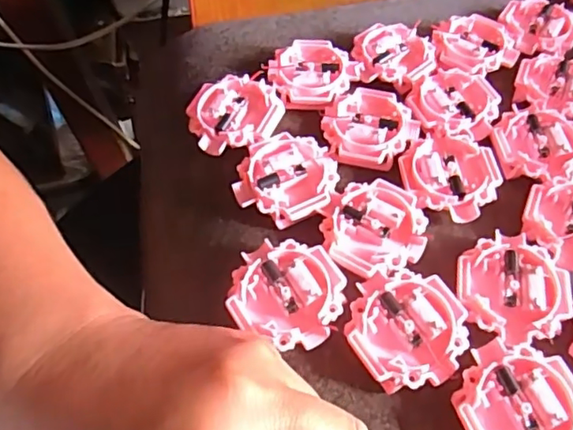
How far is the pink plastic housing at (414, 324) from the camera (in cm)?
25.5
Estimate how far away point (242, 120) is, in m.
0.320
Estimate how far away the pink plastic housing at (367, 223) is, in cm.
28.3
